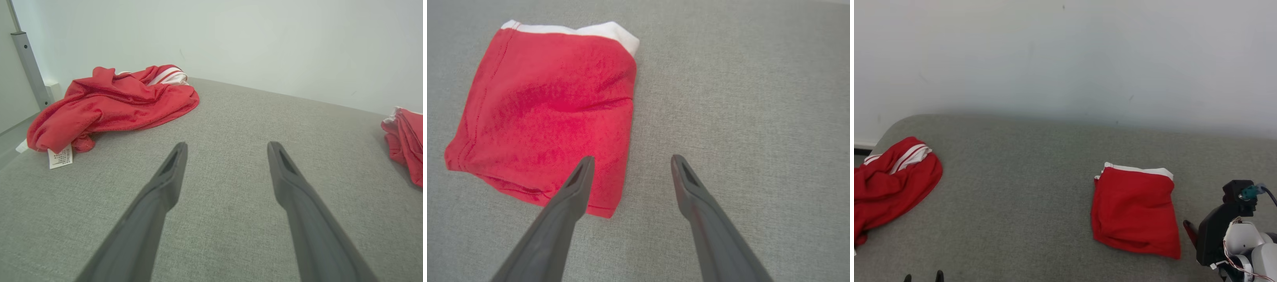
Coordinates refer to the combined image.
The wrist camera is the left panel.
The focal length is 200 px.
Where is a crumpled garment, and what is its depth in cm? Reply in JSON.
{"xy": [113, 105], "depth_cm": 28.0}
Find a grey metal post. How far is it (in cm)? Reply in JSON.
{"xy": [29, 64], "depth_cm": 70.4}
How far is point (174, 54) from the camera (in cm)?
69.7
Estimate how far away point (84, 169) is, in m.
0.25
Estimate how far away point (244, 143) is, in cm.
30.3
